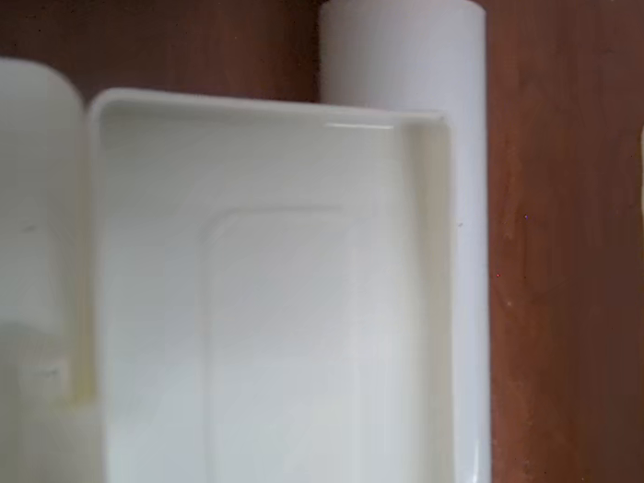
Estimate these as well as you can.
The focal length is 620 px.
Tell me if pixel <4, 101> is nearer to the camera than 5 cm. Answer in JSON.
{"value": false}

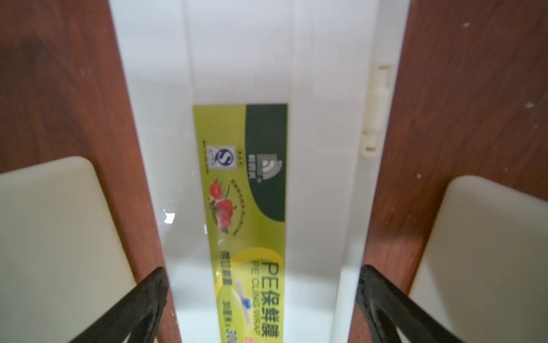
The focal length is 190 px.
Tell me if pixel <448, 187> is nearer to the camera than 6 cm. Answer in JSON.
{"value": false}

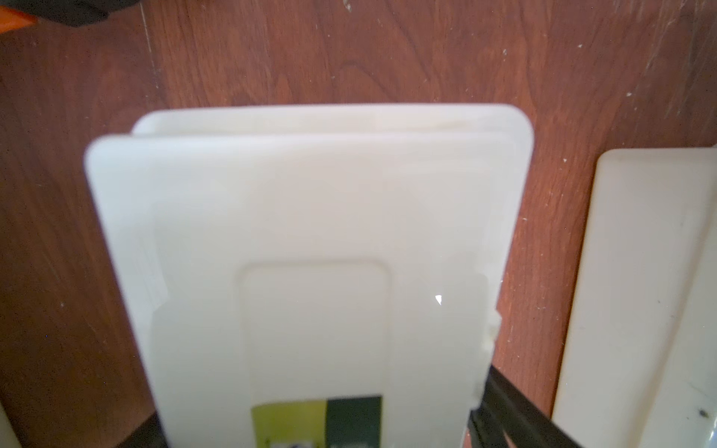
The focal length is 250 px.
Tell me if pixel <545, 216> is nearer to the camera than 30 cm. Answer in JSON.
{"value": true}

